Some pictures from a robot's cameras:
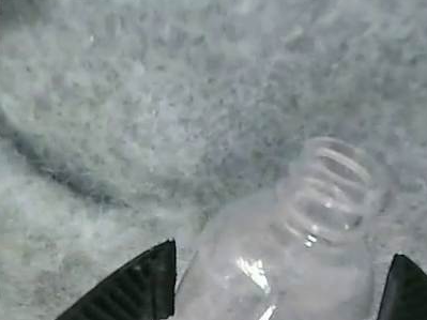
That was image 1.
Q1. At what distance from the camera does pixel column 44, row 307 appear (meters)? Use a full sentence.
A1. Seen from the camera, pixel column 44, row 307 lies at a depth of 0.154 m.

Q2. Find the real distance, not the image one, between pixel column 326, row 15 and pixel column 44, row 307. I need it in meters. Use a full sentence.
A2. From pixel column 326, row 15 to pixel column 44, row 307 it is 0.121 m.

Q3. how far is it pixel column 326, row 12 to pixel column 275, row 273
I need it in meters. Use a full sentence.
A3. The real-world distance between pixel column 326, row 12 and pixel column 275, row 273 is approximately 0.070 m.

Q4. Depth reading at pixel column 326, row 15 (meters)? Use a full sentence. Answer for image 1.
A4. The z-distance from the camera to pixel column 326, row 15 is 0.106 m.

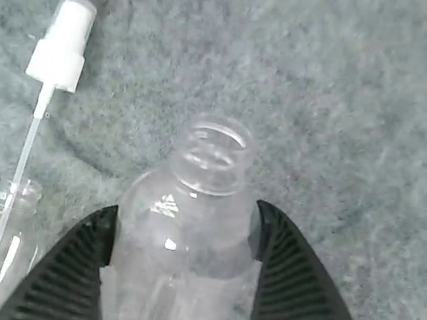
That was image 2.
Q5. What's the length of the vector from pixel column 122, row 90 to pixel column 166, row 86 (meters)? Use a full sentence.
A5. Taking depth into account, pixel column 122, row 90 and pixel column 166, row 86 are 0.023 m apart.

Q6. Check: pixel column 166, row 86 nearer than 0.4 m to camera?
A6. yes

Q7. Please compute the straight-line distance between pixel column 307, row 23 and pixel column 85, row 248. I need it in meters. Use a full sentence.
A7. In the real scene, pixel column 307, row 23 and pixel column 85, row 248 are separated by 0.184 m, point to point.

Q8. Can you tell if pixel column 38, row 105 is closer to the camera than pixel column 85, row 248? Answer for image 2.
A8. no

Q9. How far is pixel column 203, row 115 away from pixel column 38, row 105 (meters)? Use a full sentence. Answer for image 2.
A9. The 3D distance between pixel column 203, row 115 and pixel column 38, row 105 comes to 0.086 m.

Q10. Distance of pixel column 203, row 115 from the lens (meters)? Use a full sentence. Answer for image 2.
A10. The camera is separated from pixel column 203, row 115 by 0.216 m.

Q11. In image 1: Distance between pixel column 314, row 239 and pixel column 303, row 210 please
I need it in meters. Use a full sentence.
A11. In the real scene, pixel column 314, row 239 and pixel column 303, row 210 are separated by 0.010 m, point to point.

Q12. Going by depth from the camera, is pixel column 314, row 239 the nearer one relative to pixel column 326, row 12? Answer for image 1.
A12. no

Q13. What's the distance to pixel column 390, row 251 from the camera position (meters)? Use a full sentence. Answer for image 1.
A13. The camera is separated from pixel column 390, row 251 by 0.133 m.

